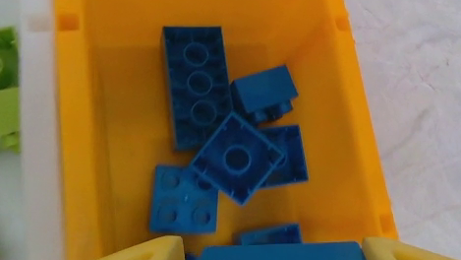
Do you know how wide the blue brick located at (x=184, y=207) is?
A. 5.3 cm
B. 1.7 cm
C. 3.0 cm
C
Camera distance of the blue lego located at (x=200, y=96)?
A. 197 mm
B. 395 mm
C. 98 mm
A
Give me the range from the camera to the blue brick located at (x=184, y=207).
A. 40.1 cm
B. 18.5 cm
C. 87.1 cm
B
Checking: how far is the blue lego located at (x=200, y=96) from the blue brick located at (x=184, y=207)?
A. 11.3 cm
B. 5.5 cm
B
